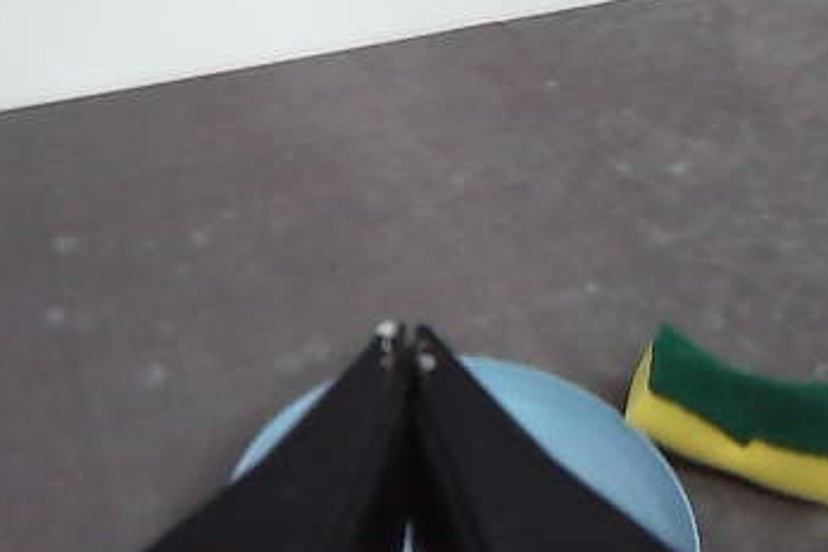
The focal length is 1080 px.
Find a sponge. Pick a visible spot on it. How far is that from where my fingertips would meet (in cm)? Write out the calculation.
Where the fingertips would meet: at (405, 362), depth: about 13.3 cm
Sponge: at (793, 438), depth: about 48.2 cm
Forward = object depth - fingertip depth = 48.2 - 13.3 = 34.9 cm
Right of the fingertips: about 17.2 cm
Down from the fingertips: about 10.4 cm
Total distance = sqrt(forward^2 + right^2 + down^2) = sqrt(34.9^2 + 17.2^2 + 10.4^2) = 40.3 cm
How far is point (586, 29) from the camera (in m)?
0.958
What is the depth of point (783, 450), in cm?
48.1
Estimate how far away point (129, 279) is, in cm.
64.1
